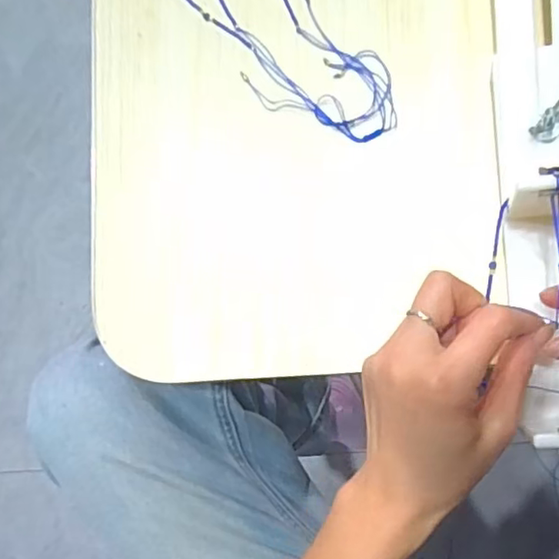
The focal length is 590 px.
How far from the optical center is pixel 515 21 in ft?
1.058

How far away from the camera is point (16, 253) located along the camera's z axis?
1.021 m

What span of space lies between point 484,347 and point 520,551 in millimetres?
608

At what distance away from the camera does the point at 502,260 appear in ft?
1.029

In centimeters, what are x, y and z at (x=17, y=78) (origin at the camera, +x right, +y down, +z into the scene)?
(-42.1, -31.6, 112.5)

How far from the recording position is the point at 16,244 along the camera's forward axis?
1.025 m

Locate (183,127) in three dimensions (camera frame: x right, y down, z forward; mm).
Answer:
(-54, -88, 396)

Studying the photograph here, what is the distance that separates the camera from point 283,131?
0.376 meters

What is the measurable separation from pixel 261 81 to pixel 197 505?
274mm

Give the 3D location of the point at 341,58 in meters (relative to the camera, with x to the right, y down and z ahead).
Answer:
(0.041, -0.125, 0.374)

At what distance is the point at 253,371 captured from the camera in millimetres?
349

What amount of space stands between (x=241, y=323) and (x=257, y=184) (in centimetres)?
8.5

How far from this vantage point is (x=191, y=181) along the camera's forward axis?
385 millimetres

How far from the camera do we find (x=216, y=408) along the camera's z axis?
1.393 feet

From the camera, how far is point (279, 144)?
0.376m
